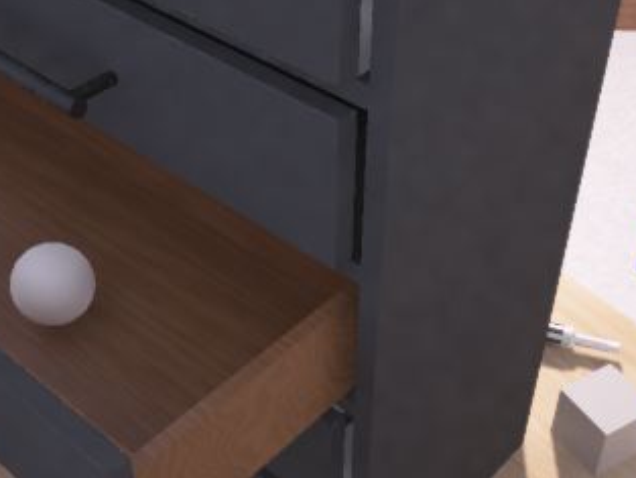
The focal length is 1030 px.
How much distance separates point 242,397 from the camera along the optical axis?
0.466 meters

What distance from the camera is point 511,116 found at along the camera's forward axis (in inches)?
19.78

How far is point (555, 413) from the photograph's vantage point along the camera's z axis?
777 millimetres

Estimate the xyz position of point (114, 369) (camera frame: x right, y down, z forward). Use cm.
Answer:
(-11.0, 7.1, 55.6)

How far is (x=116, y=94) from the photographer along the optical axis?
52.8 centimetres

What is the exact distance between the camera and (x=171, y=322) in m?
0.583

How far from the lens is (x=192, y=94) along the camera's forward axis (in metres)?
0.482

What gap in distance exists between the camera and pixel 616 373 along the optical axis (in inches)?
30.40

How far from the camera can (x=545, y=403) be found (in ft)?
2.668

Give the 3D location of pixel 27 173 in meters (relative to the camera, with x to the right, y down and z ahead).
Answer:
(-0.195, -0.044, 0.687)

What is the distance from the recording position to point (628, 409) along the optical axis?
746 mm

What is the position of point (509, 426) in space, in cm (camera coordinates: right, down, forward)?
(13.6, 13.3, 73.4)
